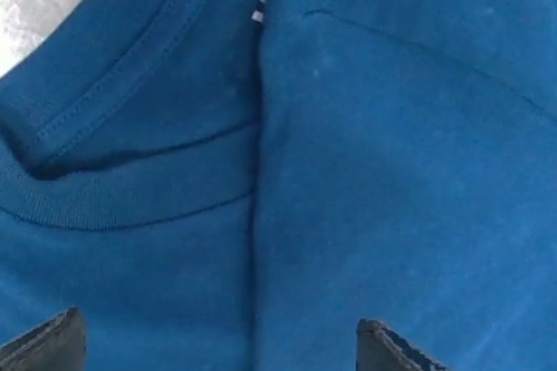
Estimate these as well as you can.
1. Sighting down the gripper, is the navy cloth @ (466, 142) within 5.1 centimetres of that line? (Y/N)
N
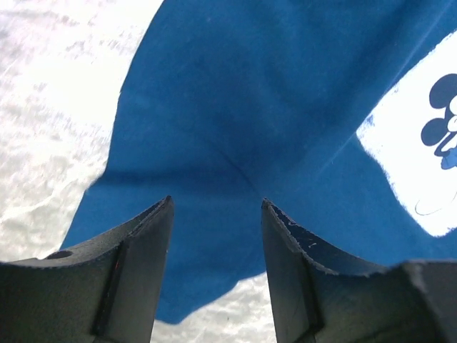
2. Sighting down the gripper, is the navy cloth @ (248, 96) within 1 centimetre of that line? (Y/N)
N
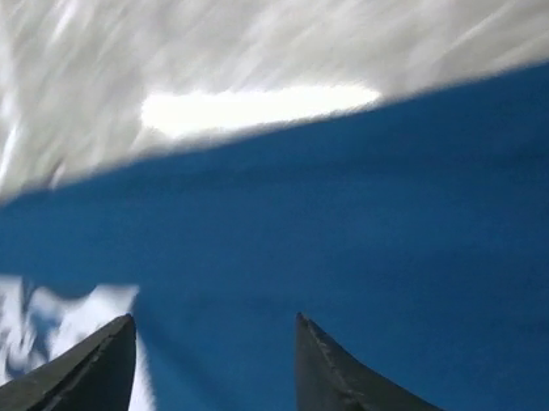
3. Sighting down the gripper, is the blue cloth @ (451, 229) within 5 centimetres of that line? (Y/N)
N
